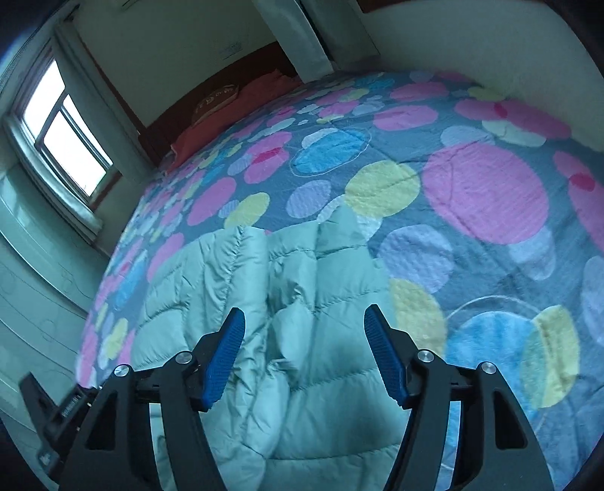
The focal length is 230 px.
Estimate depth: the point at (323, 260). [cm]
18.8 centimeters
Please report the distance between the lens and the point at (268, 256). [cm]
18.2 centimeters
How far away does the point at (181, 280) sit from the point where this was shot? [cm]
20.3 centimeters
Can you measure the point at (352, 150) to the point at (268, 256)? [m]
0.272 meters
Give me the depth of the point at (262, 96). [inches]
43.4 inches
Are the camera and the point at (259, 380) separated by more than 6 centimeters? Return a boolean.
true
